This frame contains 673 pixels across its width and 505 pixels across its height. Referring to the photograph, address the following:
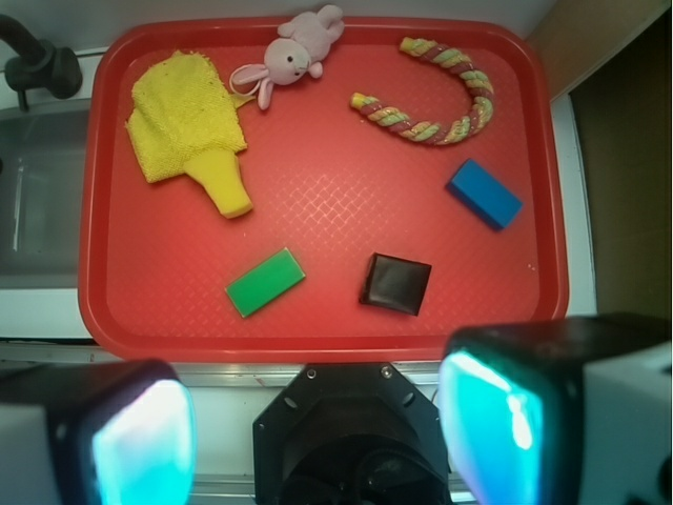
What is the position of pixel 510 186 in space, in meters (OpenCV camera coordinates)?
(0.169, -0.063, 0.300)

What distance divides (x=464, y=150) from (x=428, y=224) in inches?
2.95

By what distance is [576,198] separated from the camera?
1.007ft

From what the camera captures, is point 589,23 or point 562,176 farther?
point 562,176

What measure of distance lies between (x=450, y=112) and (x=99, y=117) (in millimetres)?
309

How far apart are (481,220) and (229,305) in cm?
22.6

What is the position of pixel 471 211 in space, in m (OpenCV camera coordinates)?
(0.131, -0.039, 0.297)

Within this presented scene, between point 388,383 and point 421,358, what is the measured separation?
0.114 feet

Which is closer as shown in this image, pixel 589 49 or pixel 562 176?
pixel 589 49

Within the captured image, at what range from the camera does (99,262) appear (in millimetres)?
286

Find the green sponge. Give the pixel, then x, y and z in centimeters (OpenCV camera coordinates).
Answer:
[265,282], at (-4.3, 2.0, 27.9)

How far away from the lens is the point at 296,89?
0.996ft

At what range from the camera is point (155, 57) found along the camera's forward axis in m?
0.304

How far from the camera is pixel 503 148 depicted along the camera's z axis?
0.994 ft

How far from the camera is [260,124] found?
0.985 ft

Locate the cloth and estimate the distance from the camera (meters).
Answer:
(184, 117), 0.279 meters

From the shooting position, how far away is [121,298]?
288 mm

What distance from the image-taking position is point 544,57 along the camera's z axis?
0.301 meters
